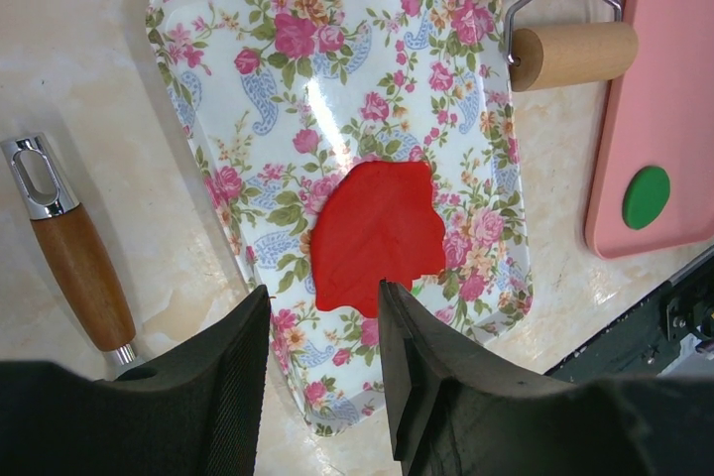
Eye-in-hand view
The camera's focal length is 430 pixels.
Query: Sorting objects by depth in ascending order, with depth measured from the camera, which comes last, the smooth turned wooden handle located at (x=67, y=235) or the red dough located at (x=377, y=233)?
[A] the red dough
[B] the smooth turned wooden handle
Result: A
Query: Suppose a leash fixed at the camera lets a toy go as far as the smooth turned wooden handle located at (x=67, y=235) at most. Could the toy get to the red dough located at (x=377, y=233)?
[A] no
[B] yes
Result: A
Query: If the smooth turned wooden handle located at (x=67, y=235) slid sideways at a constant speed, which way, right or left, would get it out of the photo sooner?
[A] left
[B] right
Result: A
Query: Tapping the red dough located at (x=377, y=233) on its left side as the camera sees it: will that move the red dough located at (x=377, y=233) away from the smooth turned wooden handle located at (x=67, y=235)?
[A] no
[B] yes
Result: B
